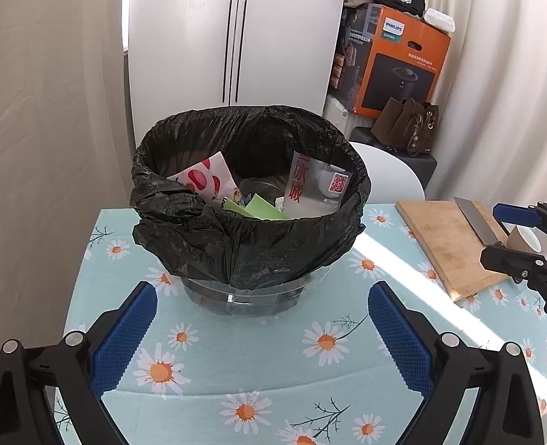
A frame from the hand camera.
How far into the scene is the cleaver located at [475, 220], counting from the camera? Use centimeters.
51.8
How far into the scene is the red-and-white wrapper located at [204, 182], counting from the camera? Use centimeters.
30.1
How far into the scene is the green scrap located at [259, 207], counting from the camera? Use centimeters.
31.0
